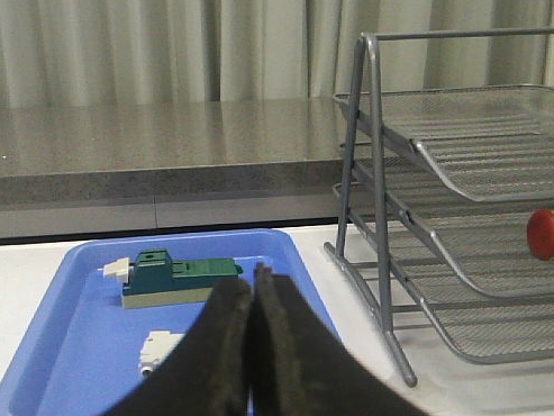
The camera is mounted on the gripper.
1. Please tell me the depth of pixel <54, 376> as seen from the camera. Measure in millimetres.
Roughly 459 mm from the viewpoint.
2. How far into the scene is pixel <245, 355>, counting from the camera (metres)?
Approximately 0.097 m.
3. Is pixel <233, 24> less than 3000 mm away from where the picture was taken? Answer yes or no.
yes
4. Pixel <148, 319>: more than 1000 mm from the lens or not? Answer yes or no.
no
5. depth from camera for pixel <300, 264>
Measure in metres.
The depth is 0.603 m.
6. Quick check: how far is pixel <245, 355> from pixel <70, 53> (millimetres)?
Straight line: 1389 mm.
